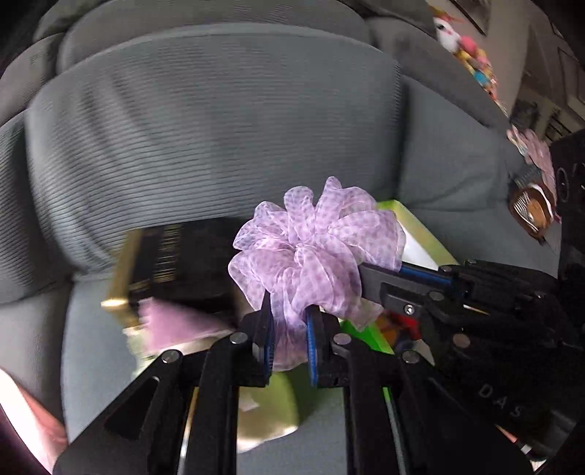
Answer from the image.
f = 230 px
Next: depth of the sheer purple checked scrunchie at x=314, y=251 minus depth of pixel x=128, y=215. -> about -5.6 in
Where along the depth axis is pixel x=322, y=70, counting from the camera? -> about 10.2 in
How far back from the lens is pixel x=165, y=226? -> about 10.3 in
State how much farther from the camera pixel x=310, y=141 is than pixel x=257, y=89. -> about 2.1 in
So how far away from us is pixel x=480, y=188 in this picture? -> about 23.3 in
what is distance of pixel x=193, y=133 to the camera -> about 9.4 in
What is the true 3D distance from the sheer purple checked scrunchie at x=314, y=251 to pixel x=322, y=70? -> about 11.6 in
